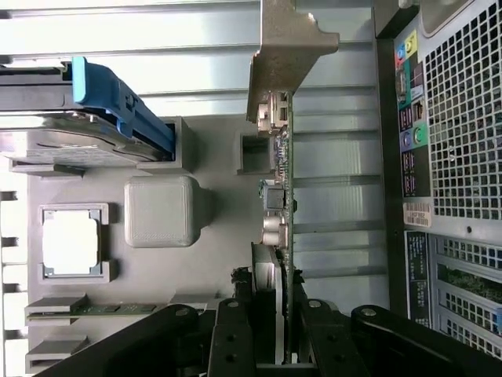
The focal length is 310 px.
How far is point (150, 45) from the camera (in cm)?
27.1
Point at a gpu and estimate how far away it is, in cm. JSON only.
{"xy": [287, 213], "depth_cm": 13.2}
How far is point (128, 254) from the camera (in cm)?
26.0
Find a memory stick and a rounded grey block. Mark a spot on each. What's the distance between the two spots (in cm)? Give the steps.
Memory stick: pixel (94, 309), depth ≈ 24.6 cm
Rounded grey block: pixel (161, 211), depth ≈ 12.2 cm
Offset in the image plane ≈ 12.5 cm
Depth offset = 24.6 - 12.2 = 12.4 cm
Total distance = sqrt(offset in the image plane^2 + depth offset^2) = sqrt(12.5^2 + 12.4^2) = 17.6 cm
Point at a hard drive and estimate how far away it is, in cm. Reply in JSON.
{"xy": [78, 149], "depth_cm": 16.5}
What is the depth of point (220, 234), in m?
0.263
